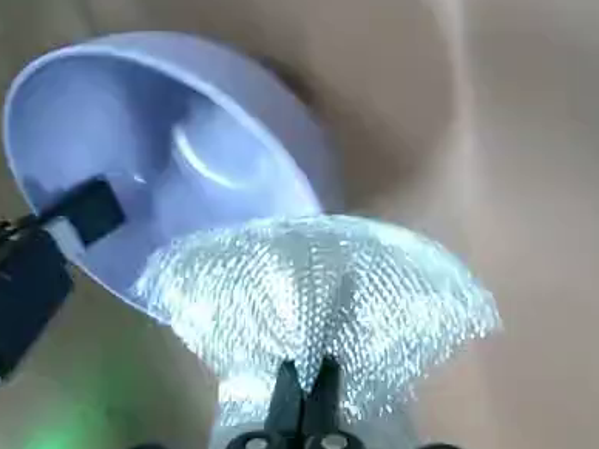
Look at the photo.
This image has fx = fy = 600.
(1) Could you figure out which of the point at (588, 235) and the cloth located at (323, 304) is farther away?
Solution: My answer is the point at (588, 235).
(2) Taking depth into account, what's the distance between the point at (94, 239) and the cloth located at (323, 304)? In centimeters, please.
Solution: Looks like 16.2 centimeters.
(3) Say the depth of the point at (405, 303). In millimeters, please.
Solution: 147 millimeters, roughly.
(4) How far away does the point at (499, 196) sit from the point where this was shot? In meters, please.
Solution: 0.247 meters or so.
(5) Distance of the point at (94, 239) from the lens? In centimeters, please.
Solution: About 27.6 centimeters.
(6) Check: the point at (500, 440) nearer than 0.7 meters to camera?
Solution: Yes.
